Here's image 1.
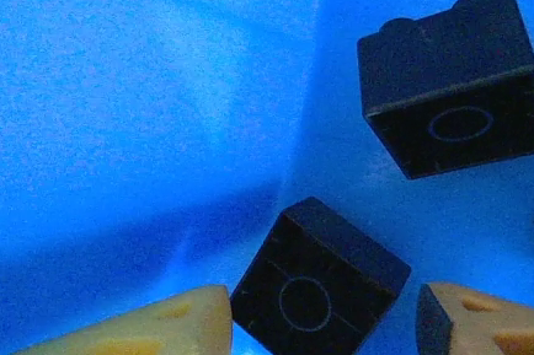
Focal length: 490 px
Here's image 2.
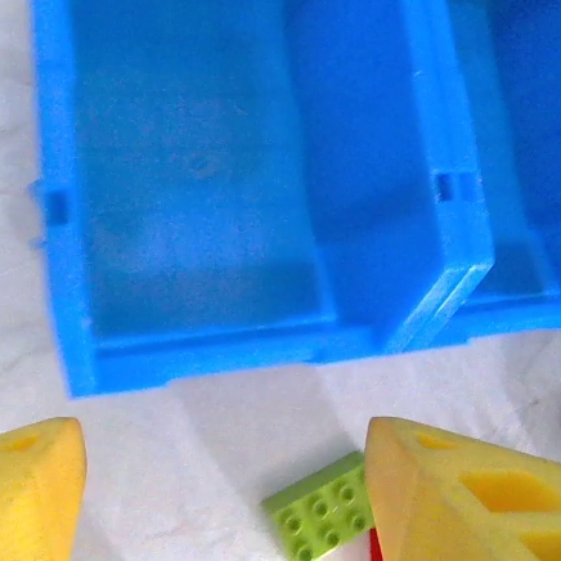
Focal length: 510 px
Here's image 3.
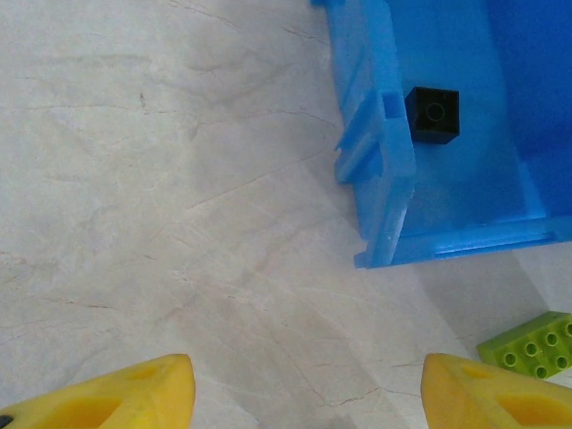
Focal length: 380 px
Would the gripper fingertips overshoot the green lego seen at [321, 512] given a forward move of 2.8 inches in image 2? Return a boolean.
false

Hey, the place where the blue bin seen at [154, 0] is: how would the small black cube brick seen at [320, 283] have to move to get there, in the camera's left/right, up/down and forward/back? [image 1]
1.0 inches to the left, 2.2 inches up, 1.3 inches back

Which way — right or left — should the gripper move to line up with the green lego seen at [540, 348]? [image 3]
right

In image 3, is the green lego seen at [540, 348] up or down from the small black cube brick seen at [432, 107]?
down

